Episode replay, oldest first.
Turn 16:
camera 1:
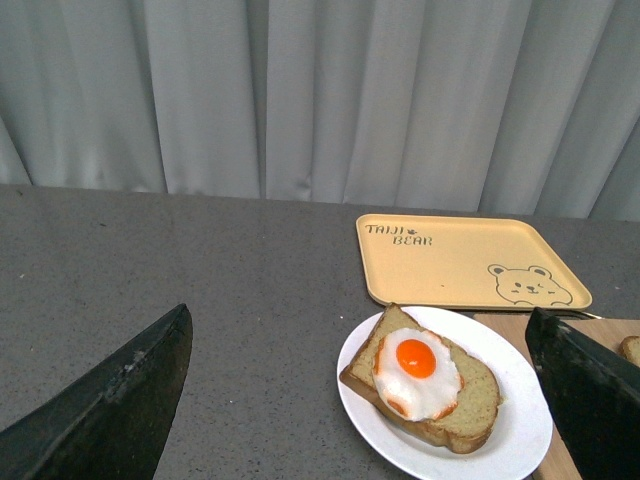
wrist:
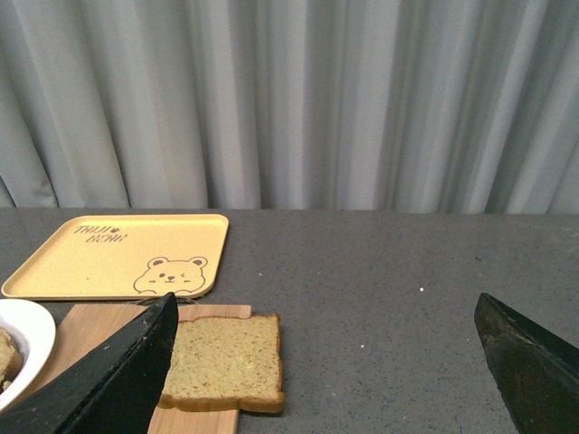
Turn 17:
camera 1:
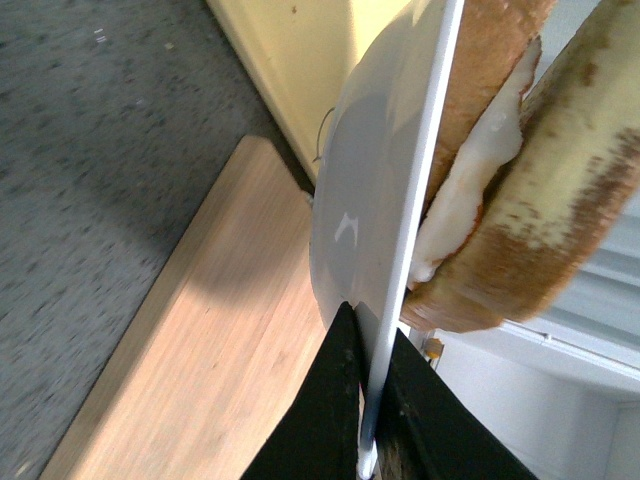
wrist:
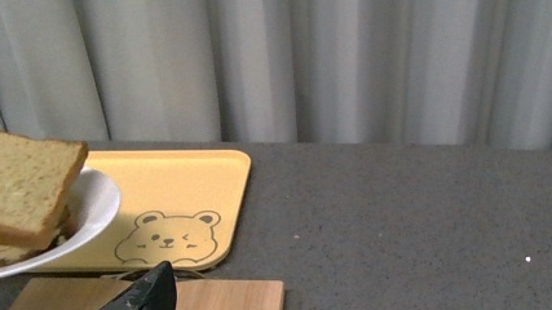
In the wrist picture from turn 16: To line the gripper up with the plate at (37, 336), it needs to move 29.9 cm to the left.
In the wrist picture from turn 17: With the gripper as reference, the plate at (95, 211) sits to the left.
